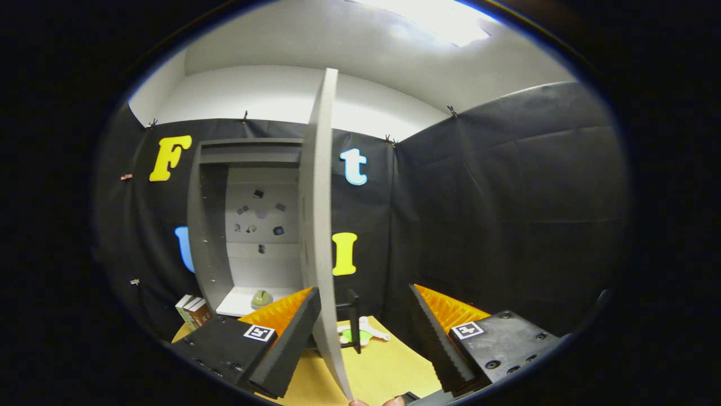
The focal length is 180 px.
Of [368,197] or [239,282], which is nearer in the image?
[239,282]

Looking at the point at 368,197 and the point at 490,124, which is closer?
the point at 490,124

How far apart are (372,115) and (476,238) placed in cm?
141.4

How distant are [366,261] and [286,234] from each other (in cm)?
61.8

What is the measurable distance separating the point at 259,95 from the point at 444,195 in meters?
1.42

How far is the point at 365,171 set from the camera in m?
1.21

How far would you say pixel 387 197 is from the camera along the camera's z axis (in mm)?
1260

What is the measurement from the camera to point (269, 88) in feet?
3.02

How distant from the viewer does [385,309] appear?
119.6 cm

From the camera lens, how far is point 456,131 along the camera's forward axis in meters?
0.78

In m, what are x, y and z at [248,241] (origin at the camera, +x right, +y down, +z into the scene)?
(-0.500, 0.154, 0.671)

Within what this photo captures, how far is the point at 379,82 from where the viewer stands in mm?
1605

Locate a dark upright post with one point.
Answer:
(354,319)

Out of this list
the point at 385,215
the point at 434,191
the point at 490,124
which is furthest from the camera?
the point at 385,215

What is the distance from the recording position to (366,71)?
1.41 meters

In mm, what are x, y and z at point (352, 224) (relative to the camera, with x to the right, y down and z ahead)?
(-74, 98, 1145)

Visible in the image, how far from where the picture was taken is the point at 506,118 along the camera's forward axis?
0.52 m

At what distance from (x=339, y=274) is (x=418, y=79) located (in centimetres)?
228.9

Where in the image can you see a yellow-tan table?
(388, 373)

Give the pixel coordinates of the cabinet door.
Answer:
(317, 225)
